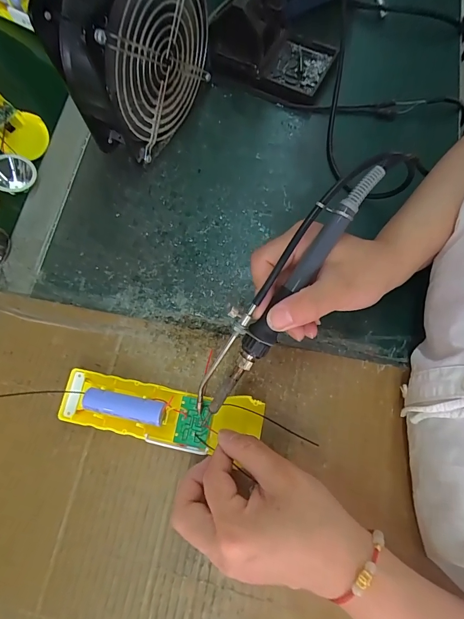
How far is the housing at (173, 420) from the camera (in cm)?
27.1
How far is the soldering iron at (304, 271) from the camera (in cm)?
24.3
